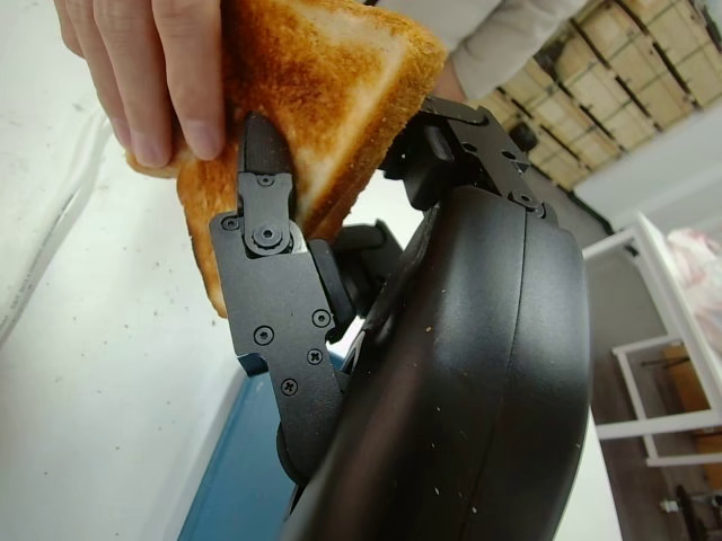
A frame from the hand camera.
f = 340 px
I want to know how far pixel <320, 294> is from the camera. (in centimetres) 7.2 cm.
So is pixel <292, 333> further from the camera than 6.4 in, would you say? No.
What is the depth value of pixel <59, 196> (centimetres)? About 22.0 cm from the camera.
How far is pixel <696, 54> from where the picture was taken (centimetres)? 236.9 cm from the camera.
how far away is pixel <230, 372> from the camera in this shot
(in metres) Close to 0.234 m.
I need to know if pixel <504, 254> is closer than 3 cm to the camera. No.
